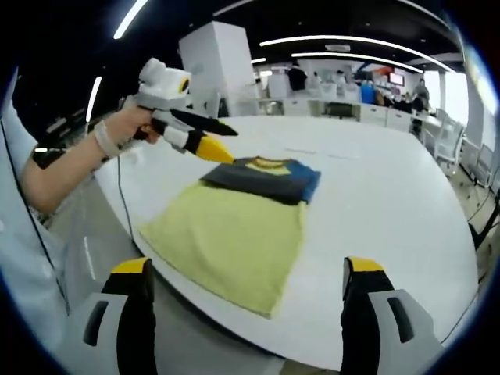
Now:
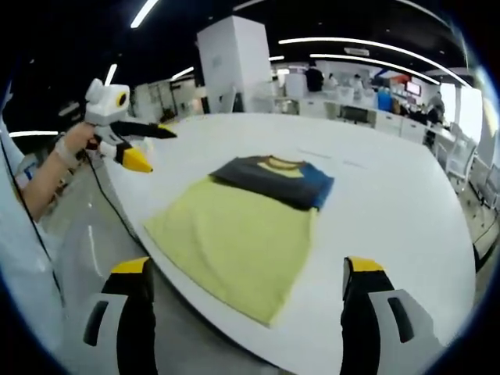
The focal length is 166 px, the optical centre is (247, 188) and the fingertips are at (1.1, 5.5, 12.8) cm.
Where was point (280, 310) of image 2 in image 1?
[278, 301]
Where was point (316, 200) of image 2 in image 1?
[304, 194]
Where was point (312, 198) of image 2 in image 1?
[300, 192]
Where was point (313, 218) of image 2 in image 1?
[303, 211]
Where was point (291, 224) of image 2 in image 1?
[281, 219]
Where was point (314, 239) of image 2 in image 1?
[305, 232]
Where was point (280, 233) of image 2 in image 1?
[272, 228]
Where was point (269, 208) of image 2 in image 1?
[259, 205]
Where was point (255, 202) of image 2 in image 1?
[246, 201]
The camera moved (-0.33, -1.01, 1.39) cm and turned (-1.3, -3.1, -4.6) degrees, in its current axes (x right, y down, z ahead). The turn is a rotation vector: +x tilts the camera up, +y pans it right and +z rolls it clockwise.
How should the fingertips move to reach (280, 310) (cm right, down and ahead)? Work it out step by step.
Same point in image 1: (278, 301)
Lens distortion: too large to triangulate
Depth by eye ≈ 18.4 cm
Right of the camera ≈ 4.7 cm
Down from the camera ≈ 17.2 cm
Offset = (right, down, depth) − fingertips = (4.7, 17.2, 18.4) − (1.1, 5.5, 12.8) = (3.6, 11.7, 5.6) cm
Is that point where the fingertips would close? no
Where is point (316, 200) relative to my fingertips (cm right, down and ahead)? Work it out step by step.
Same point in image 1: (304, 194)
Lens distortion: small
Without the rotation = (304, 194) rotated by (1.3, 3.1, 4.6) degrees = (314, 195)
Parallax in y = 195 − 200 = -5 px, too small to triangulate
Depth by eye ≈ 33.9 cm
Right of the camera ≈ 15.0 cm
Down from the camera ≈ 2.6 cm
Offset = (right, down, depth) − fingertips = (15.0, 2.6, 33.9) − (1.1, 5.5, 12.8) = (13.9, -2.9, 21.1) cm
Is that point where the fingertips would close? no
